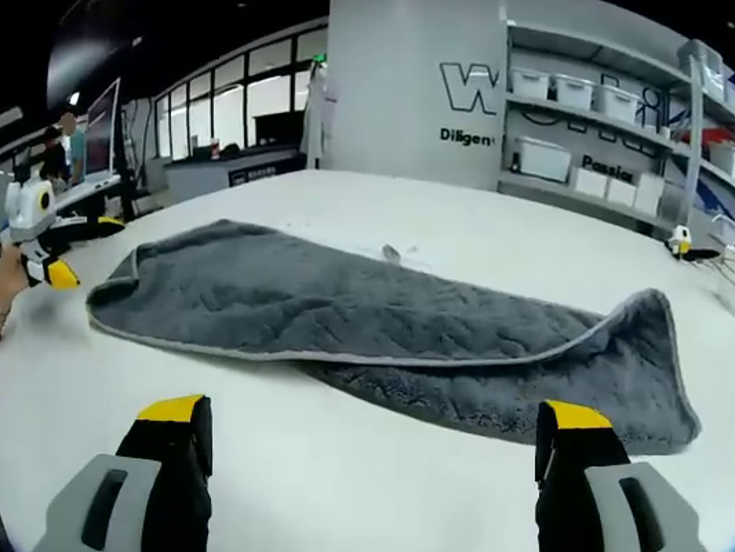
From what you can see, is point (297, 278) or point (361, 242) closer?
point (297, 278)

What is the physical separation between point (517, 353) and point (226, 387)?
0.220 meters

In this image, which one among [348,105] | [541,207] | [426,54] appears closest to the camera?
[541,207]

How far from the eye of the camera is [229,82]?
12.316ft

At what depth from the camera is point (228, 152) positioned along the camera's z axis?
2303 millimetres

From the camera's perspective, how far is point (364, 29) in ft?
6.817

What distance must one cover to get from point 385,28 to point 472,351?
3018 millimetres

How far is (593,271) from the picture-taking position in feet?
1.219

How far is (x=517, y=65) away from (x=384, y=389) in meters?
2.708

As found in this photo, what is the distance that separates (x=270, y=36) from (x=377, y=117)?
2.484 m

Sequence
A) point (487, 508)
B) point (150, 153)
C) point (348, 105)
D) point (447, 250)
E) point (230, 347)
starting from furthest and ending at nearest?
point (150, 153)
point (348, 105)
point (447, 250)
point (230, 347)
point (487, 508)

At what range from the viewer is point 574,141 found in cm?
179.1

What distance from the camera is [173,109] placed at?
4654mm

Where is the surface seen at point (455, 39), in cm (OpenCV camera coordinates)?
(78.7, -209.6, 186.5)

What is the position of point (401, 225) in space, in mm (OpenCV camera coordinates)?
(61, -89, 510)

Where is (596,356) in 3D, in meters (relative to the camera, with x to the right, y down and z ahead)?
(0.205, 0.073, 0.195)

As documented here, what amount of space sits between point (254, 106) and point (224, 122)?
870 millimetres

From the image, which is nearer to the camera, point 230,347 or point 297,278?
point 230,347

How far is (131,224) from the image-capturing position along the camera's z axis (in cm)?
56.3

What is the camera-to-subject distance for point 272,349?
0.664ft

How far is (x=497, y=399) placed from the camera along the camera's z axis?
17.4 centimetres

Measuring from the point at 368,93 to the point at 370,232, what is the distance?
2.545 metres

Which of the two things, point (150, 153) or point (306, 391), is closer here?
point (306, 391)
